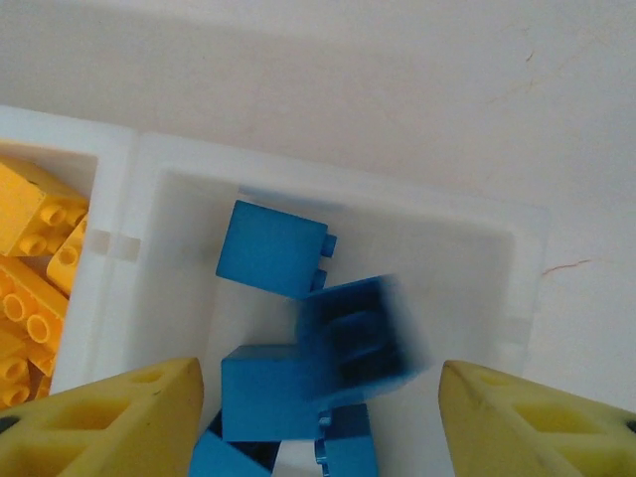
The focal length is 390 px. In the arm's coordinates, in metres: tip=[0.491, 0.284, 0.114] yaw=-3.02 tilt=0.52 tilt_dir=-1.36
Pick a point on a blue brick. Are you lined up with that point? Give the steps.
Blue brick: pixel (265, 406)
Where the gripper would land: (330, 319)
Offset right in the image ≈ -0.025 m
Offset up in the image ≈ -0.028 m
Image right, in the arm's axes = (cos(yaw), sin(yaw)) = (cos(-3.02), sin(-3.02)) = (-0.993, -0.121)
Image up, in the arm's axes = (-sin(yaw), cos(yaw)) = (0.121, -0.993)
Move = offset right × image right + offset up × image up = -0.025 × (-0.993, -0.121) + (-0.028) × (0.121, -0.993) = (0.021, 0.031) m
Goal = tip + move = (0.491, 0.284) + (0.021, 0.031) = (0.512, 0.315) m
Length of the move = √(0.021² + 0.031²) = 0.037 m
Lined up (within 0.02 m)? 0.037 ≥ 0.02, so no
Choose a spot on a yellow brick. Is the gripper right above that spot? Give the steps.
Yellow brick: pixel (41, 209)
Where the gripper would land: (330, 319)
Offset right in the image ≈ -0.122 m
Offset up in the image ≈ 0.049 m
Image right, in the arm's axes = (cos(yaw), sin(yaw)) = (cos(-3.02), sin(-3.02)) = (-0.993, -0.121)
Image up, in the arm's axes = (-sin(yaw), cos(yaw)) = (0.121, -0.993)
Move = offset right × image right + offset up × image up = -0.122 × (-0.993, -0.121) + 0.049 × (0.121, -0.993) = (0.127, -0.034) m
Goal = tip + move = (0.491, 0.284) + (0.127, -0.034) = (0.618, 0.250) m
Length of the move = √(0.127² + (-0.034)²) = 0.131 m
Lined up (within 0.02 m)? 0.131 ≥ 0.02, so no
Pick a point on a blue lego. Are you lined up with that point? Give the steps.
Blue lego: pixel (272, 250)
Where the gripper would land: (330, 319)
Offset right in the image ≈ -0.022 m
Offset up in the image ≈ 0.032 m
Image right, in the arm's axes = (cos(yaw), sin(yaw)) = (cos(-3.02), sin(-3.02)) = (-0.993, -0.121)
Image up, in the arm's axes = (-sin(yaw), cos(yaw)) = (0.121, -0.993)
Move = offset right × image right + offset up × image up = -0.022 × (-0.993, -0.121) + 0.032 × (0.121, -0.993) = (0.026, -0.029) m
Goal = tip + move = (0.491, 0.284) + (0.026, -0.029) = (0.517, 0.255) m
Length of the move = √(0.026² + (-0.029)²) = 0.039 m
Lined up (within 0.02 m)? 0.039 ≥ 0.02, so no
